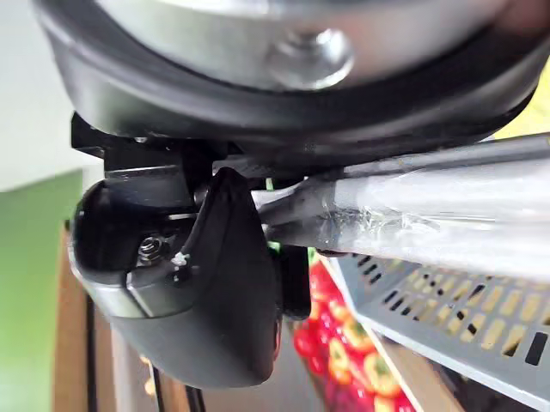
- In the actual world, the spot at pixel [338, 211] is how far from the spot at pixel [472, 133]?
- 1.5 inches
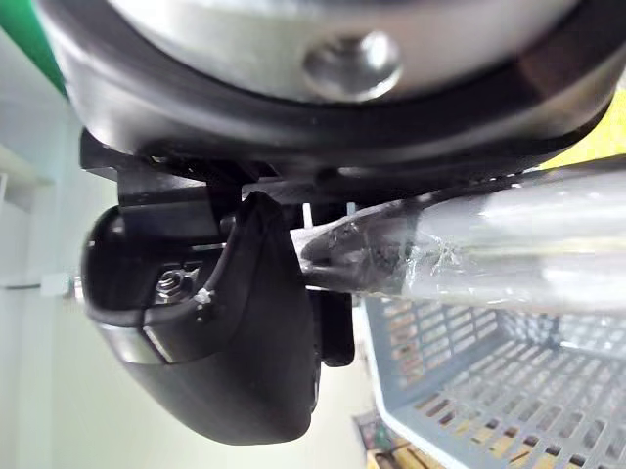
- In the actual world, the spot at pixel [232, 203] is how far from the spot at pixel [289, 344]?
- 1.5 inches
